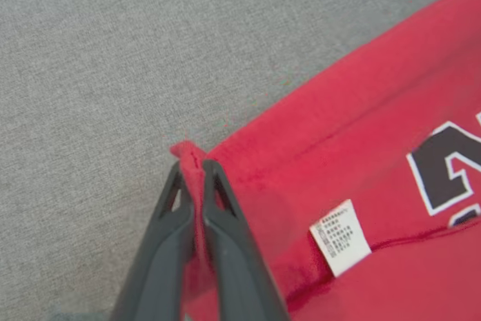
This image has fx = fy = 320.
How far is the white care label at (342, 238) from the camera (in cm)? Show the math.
Actual size ≈ 2.8 cm
Endpoints: (329, 213), (355, 263)
Size in the image = √((355 - 329)² + (263 - 213)²) = 56 px
Distance from the camera = focal length · actual size / size in the image = 320 · 2.8 / 56 = 16.0 cm
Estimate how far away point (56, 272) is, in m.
0.16
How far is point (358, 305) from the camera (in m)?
0.15
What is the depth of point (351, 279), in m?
0.16
